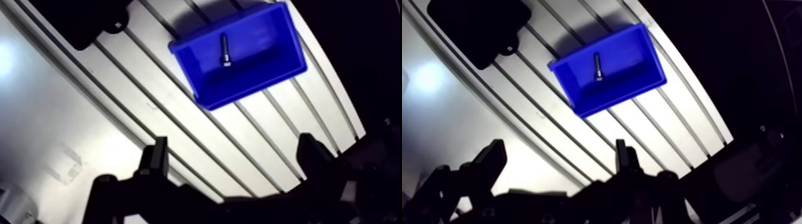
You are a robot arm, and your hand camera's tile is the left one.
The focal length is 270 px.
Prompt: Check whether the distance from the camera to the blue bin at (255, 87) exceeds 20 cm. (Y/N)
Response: Y.

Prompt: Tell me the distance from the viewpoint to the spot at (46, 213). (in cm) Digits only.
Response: 54.7

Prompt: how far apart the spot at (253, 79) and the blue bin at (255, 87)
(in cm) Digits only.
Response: 2.2

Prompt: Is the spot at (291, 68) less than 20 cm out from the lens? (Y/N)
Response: N.

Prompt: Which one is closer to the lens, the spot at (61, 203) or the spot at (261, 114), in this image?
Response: spot at (261, 114)

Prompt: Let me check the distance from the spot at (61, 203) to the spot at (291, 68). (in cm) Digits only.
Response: 54.3

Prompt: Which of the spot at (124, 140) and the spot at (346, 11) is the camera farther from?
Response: spot at (346, 11)

